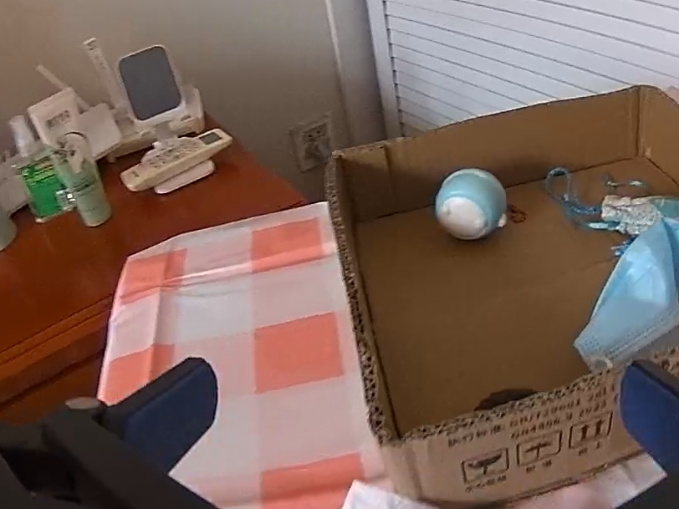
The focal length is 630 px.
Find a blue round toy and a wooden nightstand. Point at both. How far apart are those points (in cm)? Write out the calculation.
Blue round toy: pixel (469, 204), depth ≈ 39.4 cm
Wooden nightstand: pixel (14, 325), depth ≈ 50.3 cm
Difference in the image plane ≈ 43.6 cm
Depth difference = 50.3 - 39.4 = 10.9 cm
Distance = sqrt(difference in the image plane^2 + depth difference^2) = sqrt(43.6^2 + 10.9^2) = 44.9 cm
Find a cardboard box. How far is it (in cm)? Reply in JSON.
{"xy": [460, 325], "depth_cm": 35.7}
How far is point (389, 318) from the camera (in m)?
0.369
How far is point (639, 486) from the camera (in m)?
0.265
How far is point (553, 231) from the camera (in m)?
0.417
